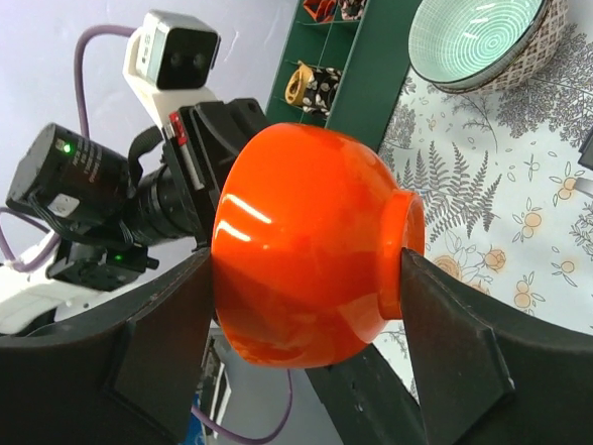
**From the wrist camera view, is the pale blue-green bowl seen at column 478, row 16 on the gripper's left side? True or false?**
False.

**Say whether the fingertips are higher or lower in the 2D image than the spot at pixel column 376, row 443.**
Higher.

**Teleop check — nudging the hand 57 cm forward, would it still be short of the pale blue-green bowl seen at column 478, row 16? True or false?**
False.

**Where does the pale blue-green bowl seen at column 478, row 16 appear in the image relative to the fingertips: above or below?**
Above.

